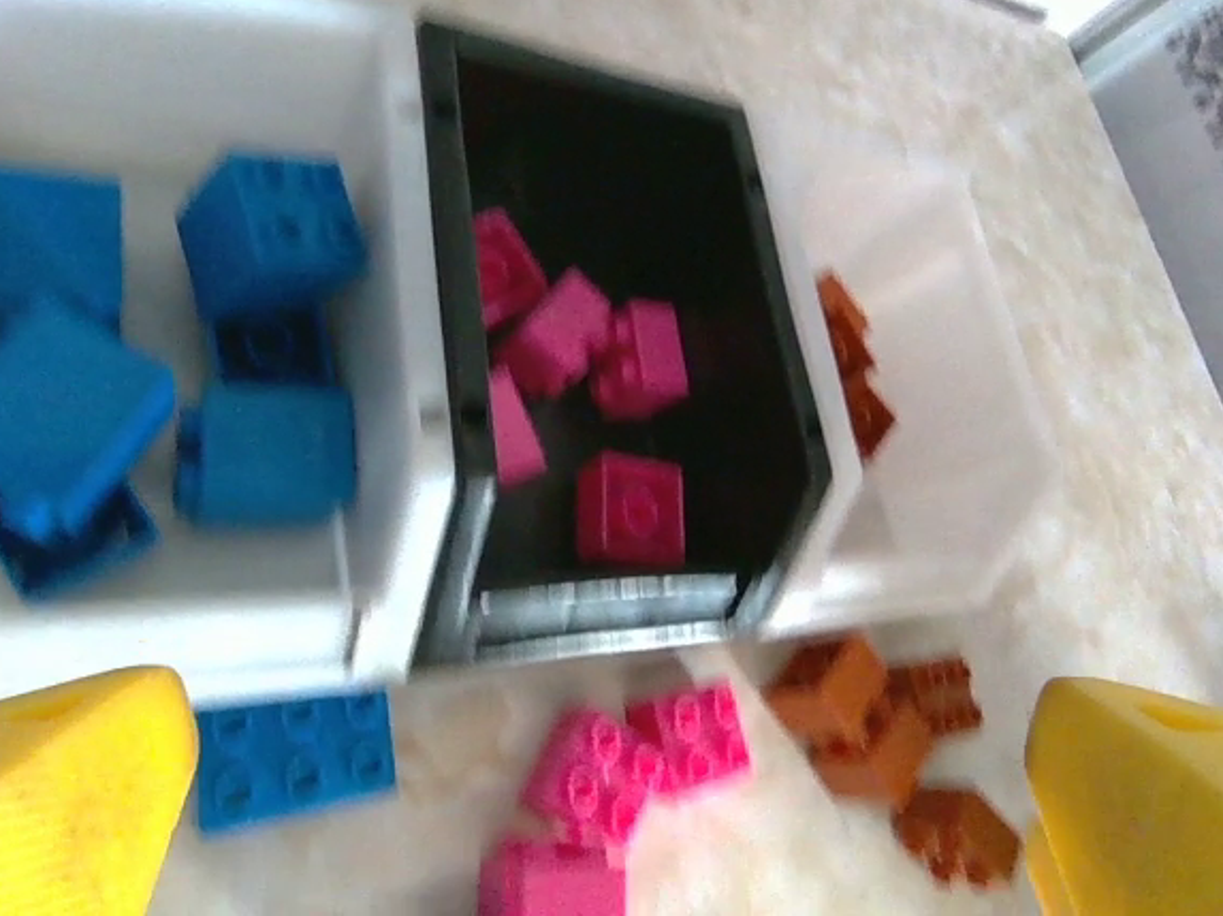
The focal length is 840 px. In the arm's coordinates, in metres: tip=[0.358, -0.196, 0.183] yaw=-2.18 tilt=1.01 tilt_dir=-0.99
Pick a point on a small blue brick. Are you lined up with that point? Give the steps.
Small blue brick: at (291, 756)
Where the gripper would land if it went straight down: (298, 765)
Offset right in the picture: about -0.002 m
Offset up in the picture: about 0.001 m
Picture right, in the arm's axes = (cos(yaw), sin(yaw)) = (cos(-2.18), sin(-2.18)) = (-0.572, -0.820)
Picture up, in the arm's axes = (-sin(yaw), cos(yaw)) = (0.820, -0.572)
Move = offset right * picture right + offset up * picture up = -0.002 * (-0.572, -0.820) + 0.001 * (0.820, -0.572) = (0.002, 0.001) m
Target = tip + move = (0.358, -0.196) + (0.002, 0.001) = (0.360, -0.195) m
Distance to move = sqrt(0.002^2 + 0.001^2) = 0.002 m
Lined up (within 0.02 m)? 0.002 < 0.02, so yes
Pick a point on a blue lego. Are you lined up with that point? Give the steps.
Blue lego: at (272, 242)
Where the gripper would land if it went straight down: (298, 765)
Offset right in the picture: about -0.036 m
Offset up in the picture: about 0.118 m
Picture right, in the arm's axes = (cos(yaw), sin(yaw)) = (cos(-2.18), sin(-2.18)) = (-0.572, -0.820)
Picture up, in the arm's axes = (-sin(yaw), cos(yaw)) = (0.820, -0.572)
Move = offset right * picture right + offset up * picture up = -0.036 * (-0.572, -0.820) + 0.118 * (0.820, -0.572) = (0.117, -0.038) m
Target = tip + move = (0.358, -0.196) + (0.117, -0.038) = (0.475, -0.234) m
Distance to move = sqrt(0.117^2 + (-0.038)^2) = 0.123 m
Lined up (within 0.02 m)? 0.123 >= 0.02, so no
